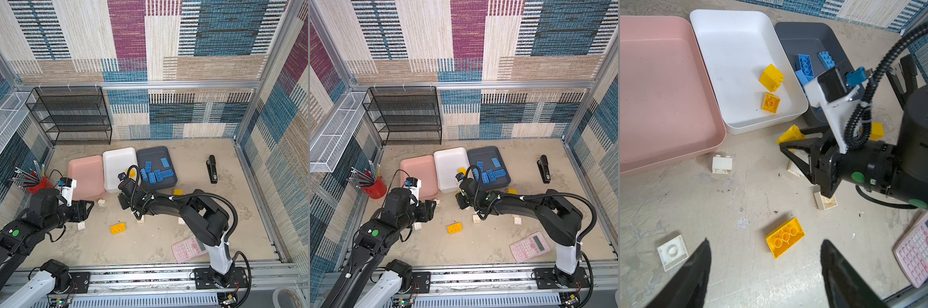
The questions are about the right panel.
For alignment with the flat yellow lego at (784, 238), what lateral step should the arm take, in mm? Digits only. Positive means left.
-35
How far past the fingertips, in the pointing direction, is the flat yellow lego at (784, 238), in mm? Digits only.
133
